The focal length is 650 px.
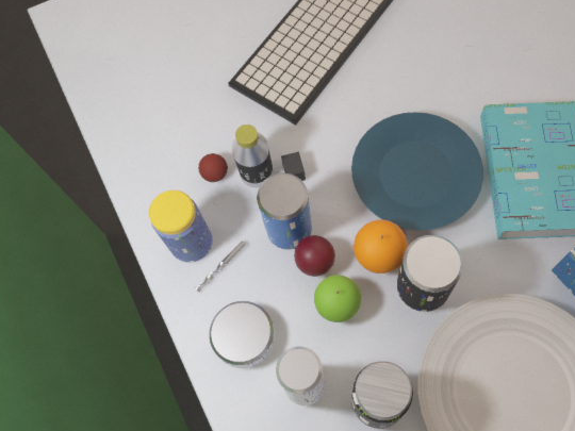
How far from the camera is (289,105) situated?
1.006m

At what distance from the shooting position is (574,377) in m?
0.833

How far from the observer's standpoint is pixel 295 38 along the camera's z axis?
3.452ft

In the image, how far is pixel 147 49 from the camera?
1086 millimetres

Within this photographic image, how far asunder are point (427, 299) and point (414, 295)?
0.017 m

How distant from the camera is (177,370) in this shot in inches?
70.46

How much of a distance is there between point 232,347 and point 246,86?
411mm

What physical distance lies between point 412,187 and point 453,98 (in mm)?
170

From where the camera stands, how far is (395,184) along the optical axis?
95.7 centimetres

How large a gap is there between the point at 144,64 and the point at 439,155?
497 millimetres

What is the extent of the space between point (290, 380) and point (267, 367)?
0.144 m

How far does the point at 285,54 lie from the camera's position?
41.02 inches

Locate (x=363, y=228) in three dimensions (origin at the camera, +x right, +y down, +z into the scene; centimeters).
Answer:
(10.3, 1.7, 88.1)

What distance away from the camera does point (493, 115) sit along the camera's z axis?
0.955 meters

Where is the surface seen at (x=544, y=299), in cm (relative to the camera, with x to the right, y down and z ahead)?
(35.2, 11.5, 88.0)

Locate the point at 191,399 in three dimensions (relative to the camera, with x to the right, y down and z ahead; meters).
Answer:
(-0.255, 0.489, 1.758)

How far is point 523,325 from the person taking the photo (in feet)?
2.824
